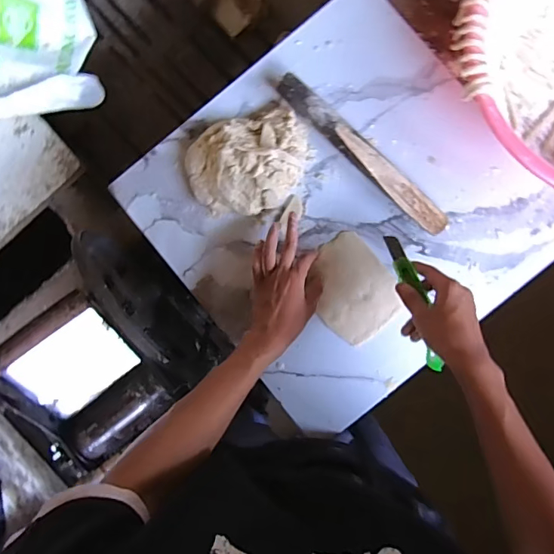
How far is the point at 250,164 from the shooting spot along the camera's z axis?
0.60 metres

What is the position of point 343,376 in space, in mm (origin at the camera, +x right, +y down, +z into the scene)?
(95, 141, 650)

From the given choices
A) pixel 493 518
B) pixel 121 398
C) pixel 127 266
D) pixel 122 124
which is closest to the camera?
pixel 493 518

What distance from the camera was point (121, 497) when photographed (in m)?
0.36

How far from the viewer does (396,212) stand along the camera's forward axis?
0.66m

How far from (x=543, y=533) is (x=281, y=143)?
0.51m

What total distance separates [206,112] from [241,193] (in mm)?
147

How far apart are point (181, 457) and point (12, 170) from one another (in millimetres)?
719

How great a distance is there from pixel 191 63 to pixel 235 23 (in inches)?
5.34

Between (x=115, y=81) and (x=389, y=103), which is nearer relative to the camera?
(x=389, y=103)

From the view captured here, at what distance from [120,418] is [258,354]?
25.1cm

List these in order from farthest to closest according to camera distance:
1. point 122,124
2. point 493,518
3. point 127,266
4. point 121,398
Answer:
point 122,124
point 127,266
point 121,398
point 493,518

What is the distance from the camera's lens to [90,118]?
1010 mm

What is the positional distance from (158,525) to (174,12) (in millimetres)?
1100

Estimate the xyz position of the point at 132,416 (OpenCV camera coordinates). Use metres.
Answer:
(-0.205, 0.198, 0.649)

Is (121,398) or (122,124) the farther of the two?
(122,124)

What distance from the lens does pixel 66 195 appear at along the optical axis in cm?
89.8

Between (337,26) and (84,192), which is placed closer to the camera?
(337,26)

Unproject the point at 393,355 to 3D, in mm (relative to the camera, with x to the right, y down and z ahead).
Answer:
(165, 110, 646)

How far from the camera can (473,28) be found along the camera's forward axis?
56.2 centimetres

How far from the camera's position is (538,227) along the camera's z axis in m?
0.65

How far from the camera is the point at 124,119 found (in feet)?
3.36

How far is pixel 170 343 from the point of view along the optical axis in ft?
2.13
